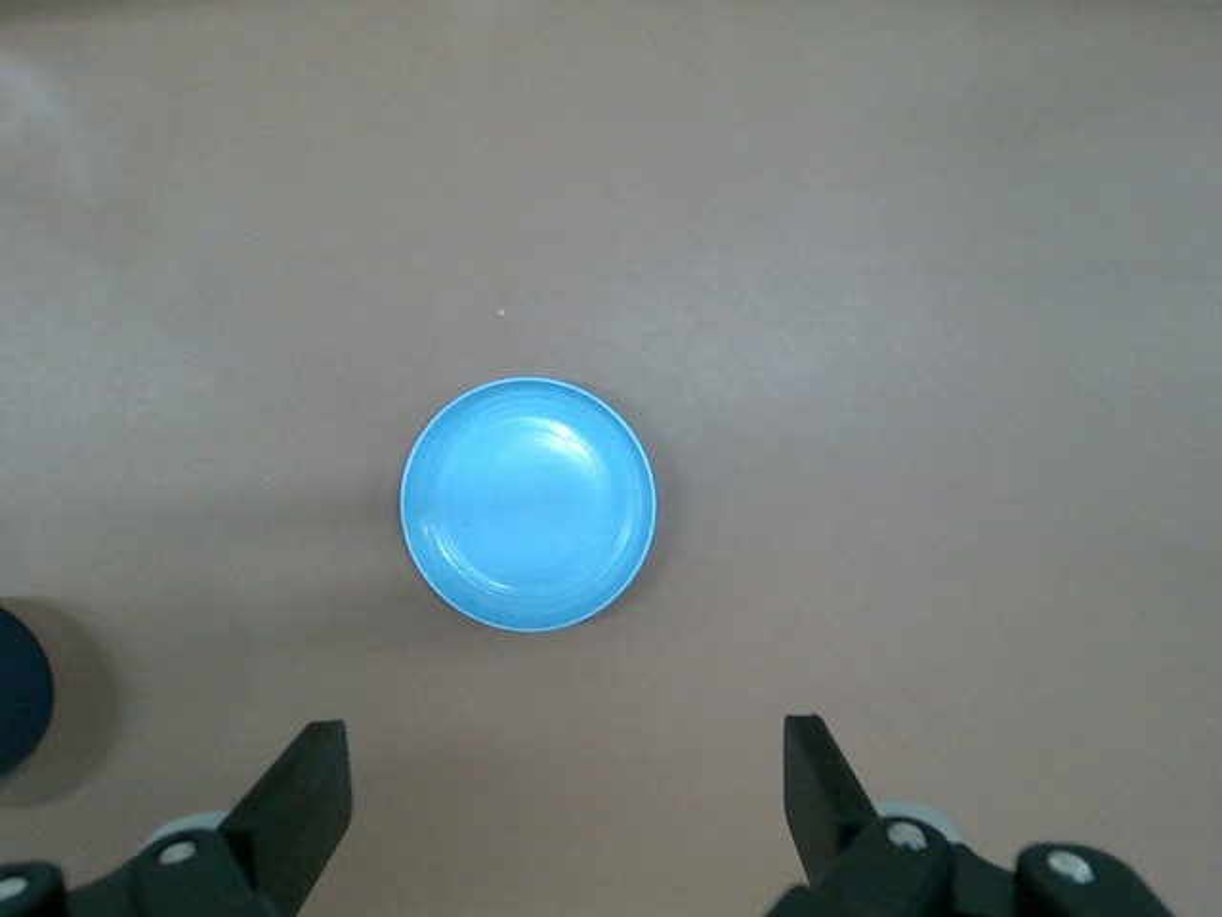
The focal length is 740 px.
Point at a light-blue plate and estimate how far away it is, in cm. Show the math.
Position in the image: (527, 507)
Opposite edges: (401, 505), (655, 505)
Apparent size = 655 - 401 = 254 px
True size ≈ 19.6 cm
Distance from the camera = focal length × true size / apparent size = 740 × 19.6 / 254 = 57.1 cm
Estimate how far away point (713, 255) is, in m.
0.578
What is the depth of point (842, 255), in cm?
57.8
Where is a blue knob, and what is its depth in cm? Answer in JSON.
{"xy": [27, 688], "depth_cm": 58.1}
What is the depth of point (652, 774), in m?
0.609
